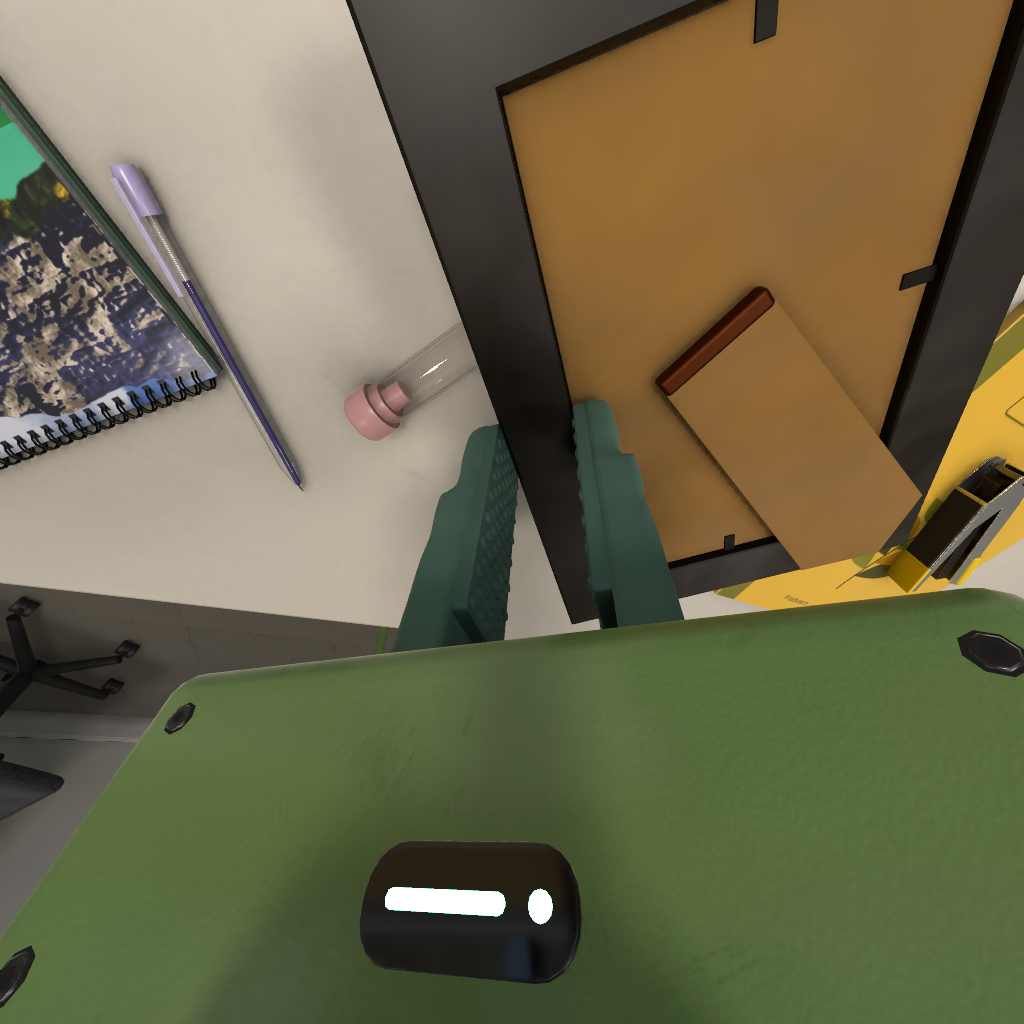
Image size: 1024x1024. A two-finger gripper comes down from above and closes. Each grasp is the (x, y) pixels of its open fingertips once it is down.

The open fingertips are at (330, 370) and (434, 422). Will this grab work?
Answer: Yes

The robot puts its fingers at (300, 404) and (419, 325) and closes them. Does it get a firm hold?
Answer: No

